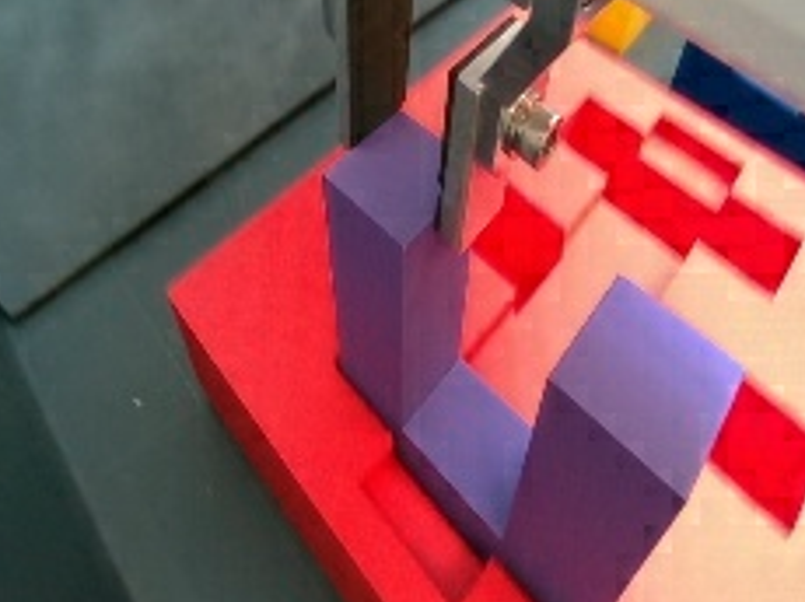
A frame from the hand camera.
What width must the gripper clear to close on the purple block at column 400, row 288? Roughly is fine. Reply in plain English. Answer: Edge to edge, the purple block at column 400, row 288 spans 4 cm.
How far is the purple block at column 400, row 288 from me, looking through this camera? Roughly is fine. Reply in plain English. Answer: Seen from the camera, the purple block at column 400, row 288 lies at a depth of 14 cm.
